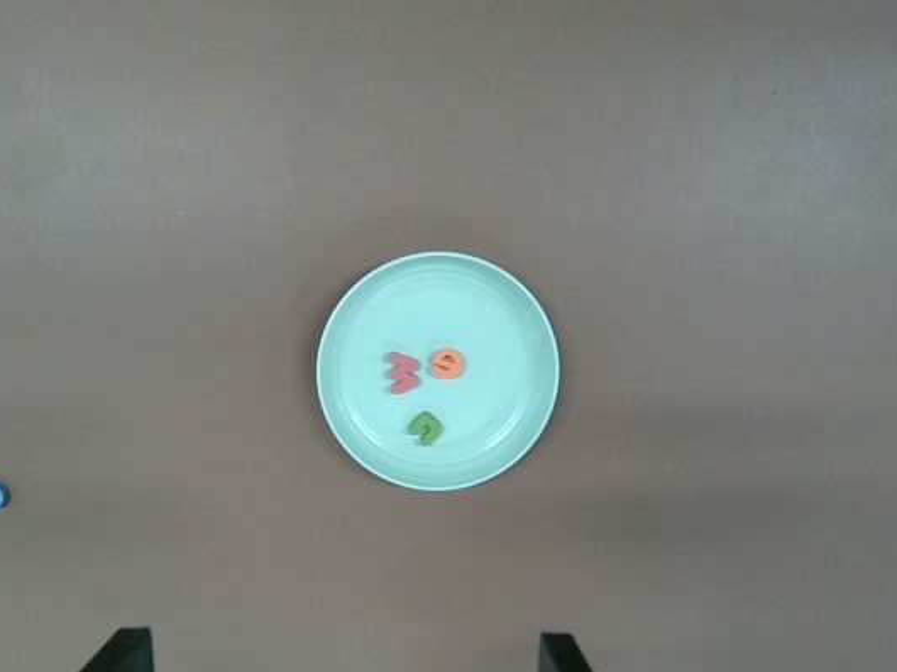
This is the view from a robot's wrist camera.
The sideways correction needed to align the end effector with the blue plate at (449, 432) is 6.1 cm right.
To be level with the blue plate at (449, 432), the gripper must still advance 40.5 cm.
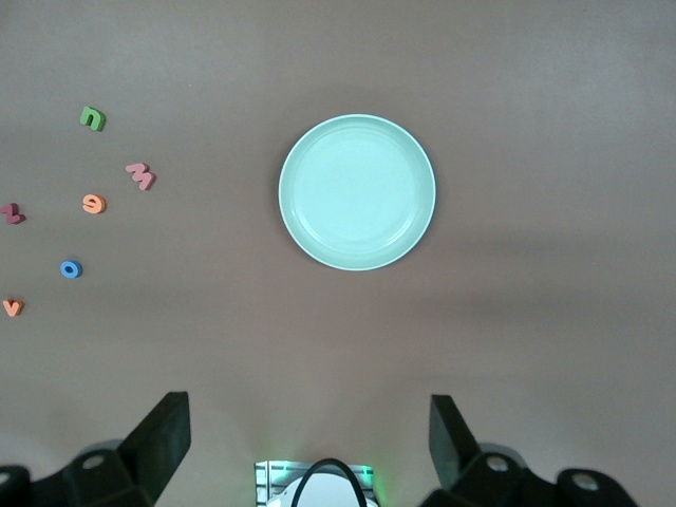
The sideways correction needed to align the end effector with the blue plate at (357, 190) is 3.6 cm right.
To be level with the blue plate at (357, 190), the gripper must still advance 38.5 cm.
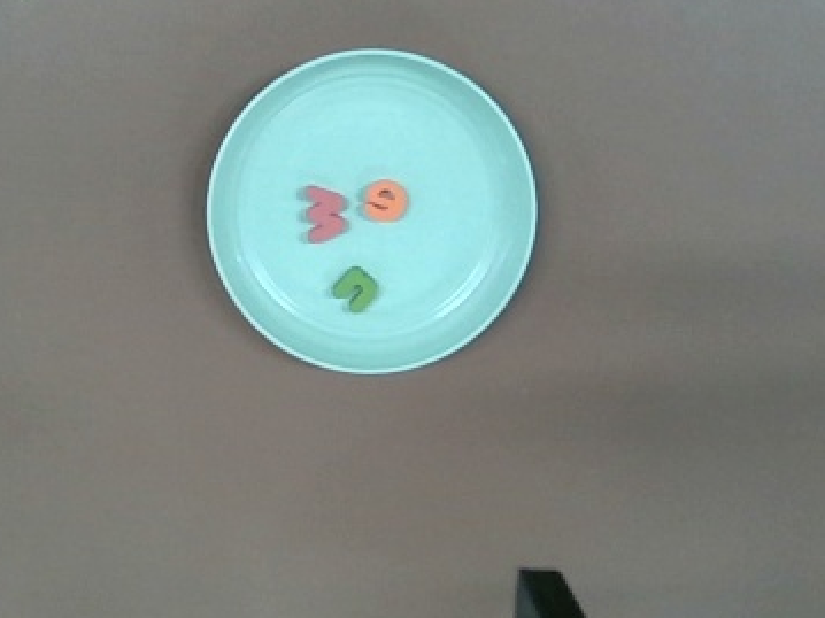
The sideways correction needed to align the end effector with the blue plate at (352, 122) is 3.4 cm right.
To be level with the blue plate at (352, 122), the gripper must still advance 39.2 cm.
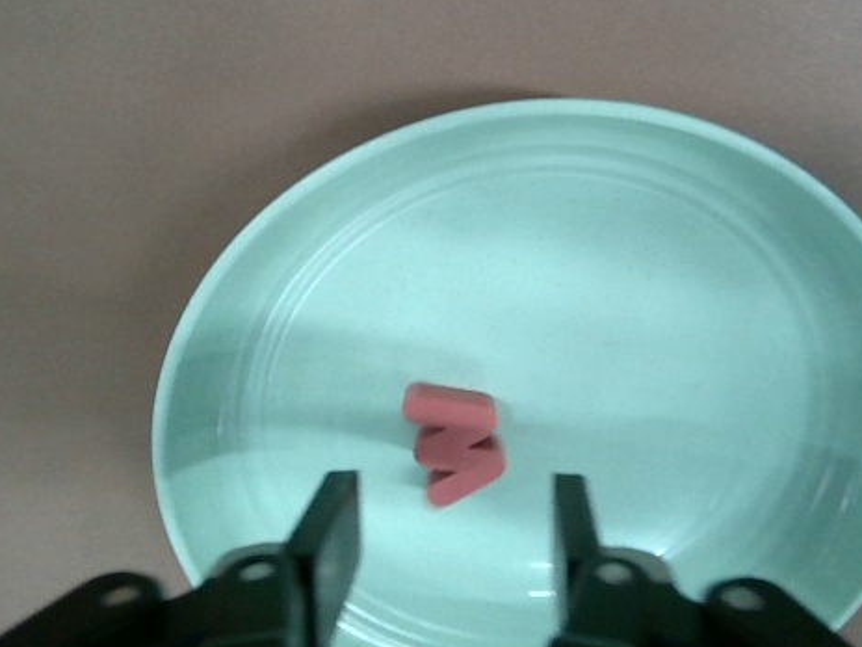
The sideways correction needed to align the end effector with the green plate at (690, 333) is 6.0 cm right.
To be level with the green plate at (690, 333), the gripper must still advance 3.2 cm.
